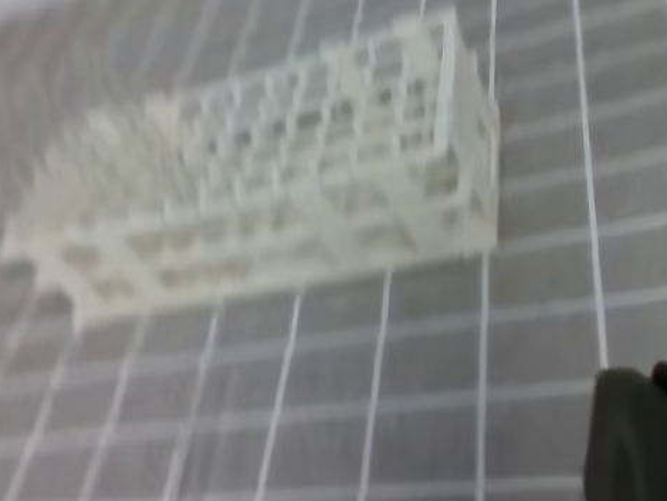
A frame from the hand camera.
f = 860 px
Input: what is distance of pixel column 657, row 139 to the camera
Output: 39.2 cm
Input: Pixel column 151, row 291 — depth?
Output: 44.9 cm
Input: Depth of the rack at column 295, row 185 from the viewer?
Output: 37.6 cm
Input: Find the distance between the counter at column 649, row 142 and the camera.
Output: 39.3 cm
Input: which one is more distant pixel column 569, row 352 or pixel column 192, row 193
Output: Pixel column 192, row 193
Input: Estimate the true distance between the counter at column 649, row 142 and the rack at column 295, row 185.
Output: 16.1 cm
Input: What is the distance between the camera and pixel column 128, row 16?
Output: 74.7 cm
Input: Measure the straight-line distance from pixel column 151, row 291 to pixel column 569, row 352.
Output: 21.7 cm
